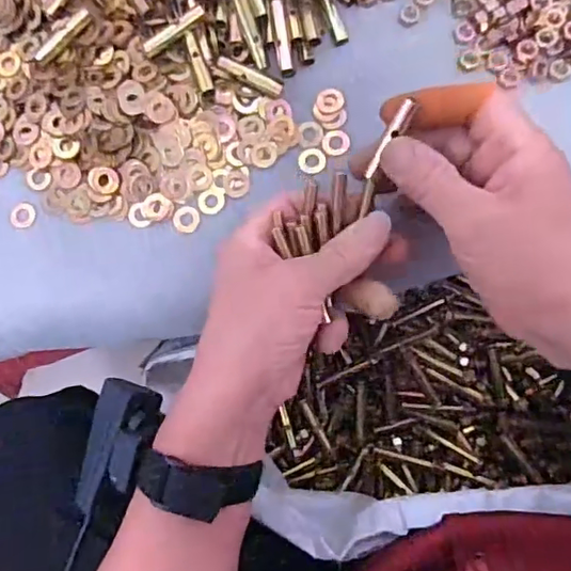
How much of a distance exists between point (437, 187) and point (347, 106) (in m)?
0.107

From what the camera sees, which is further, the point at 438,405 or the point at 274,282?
the point at 438,405

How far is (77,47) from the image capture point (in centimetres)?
37.2

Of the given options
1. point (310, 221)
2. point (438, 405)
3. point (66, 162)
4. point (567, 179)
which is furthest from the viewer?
point (438, 405)

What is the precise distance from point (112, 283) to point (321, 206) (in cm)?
14.4

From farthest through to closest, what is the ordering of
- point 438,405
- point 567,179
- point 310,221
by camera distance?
point 438,405 > point 310,221 > point 567,179

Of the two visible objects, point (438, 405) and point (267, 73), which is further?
point (438, 405)

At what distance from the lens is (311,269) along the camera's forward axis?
1.017 ft

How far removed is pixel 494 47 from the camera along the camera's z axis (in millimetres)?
381

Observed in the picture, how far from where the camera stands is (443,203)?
0.299m

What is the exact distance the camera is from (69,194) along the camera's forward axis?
365 millimetres

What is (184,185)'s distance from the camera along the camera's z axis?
0.370m

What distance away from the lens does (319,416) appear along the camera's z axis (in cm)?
51.1

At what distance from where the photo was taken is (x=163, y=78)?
1.213ft

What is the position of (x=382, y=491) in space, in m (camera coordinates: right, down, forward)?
(0.078, 0.169, 0.500)

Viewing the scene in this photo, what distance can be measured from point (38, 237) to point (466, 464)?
14.72 inches

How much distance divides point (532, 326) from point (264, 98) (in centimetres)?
20.3

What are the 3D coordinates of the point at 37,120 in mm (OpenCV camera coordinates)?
(-154, -103, 363)

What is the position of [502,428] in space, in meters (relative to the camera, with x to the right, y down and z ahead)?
(0.174, 0.117, 0.509)

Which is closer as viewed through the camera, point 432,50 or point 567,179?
point 567,179

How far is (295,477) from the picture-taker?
50.1 centimetres

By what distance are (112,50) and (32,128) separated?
7.0 cm

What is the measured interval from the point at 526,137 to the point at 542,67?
111 millimetres
